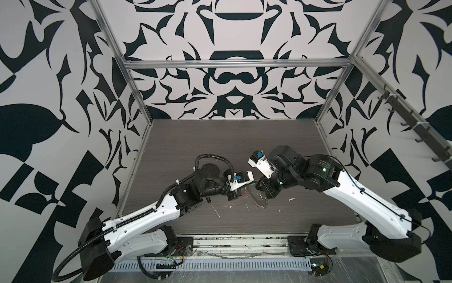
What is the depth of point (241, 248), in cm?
75.6
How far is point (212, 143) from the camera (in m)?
1.086
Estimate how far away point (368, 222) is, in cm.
50.0
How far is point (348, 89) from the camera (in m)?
0.990
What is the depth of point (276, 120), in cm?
123.0
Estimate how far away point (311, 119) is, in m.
1.267
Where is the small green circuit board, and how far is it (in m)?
(317, 265), 0.729 m
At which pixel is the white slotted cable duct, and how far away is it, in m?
(265, 264), 0.721 m
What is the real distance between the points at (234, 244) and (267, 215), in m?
0.199
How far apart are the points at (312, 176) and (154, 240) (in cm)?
53.9
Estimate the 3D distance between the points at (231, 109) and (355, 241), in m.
0.917
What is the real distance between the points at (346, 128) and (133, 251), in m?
1.120
